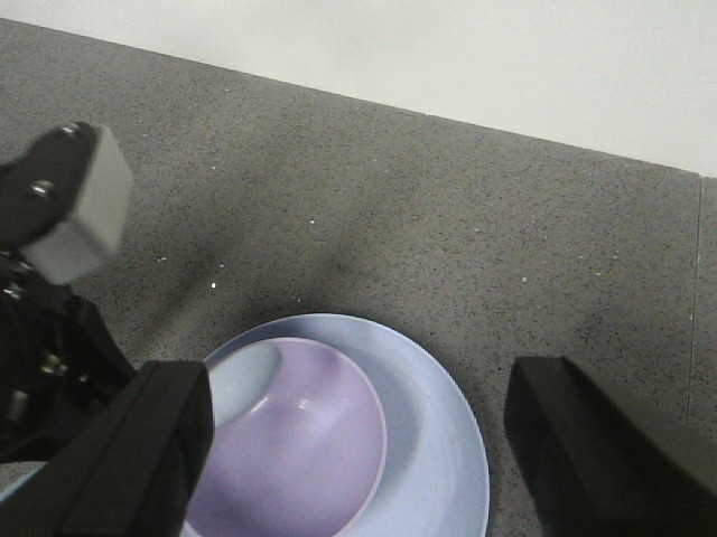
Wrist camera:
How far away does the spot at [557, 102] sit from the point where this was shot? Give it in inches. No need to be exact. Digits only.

21

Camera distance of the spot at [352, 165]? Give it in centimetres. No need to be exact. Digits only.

57

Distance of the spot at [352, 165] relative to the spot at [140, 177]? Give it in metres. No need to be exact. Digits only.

0.22

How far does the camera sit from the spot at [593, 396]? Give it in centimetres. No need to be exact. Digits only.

10

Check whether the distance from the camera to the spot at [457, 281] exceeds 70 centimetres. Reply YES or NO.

NO

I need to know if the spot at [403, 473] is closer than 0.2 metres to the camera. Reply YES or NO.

NO

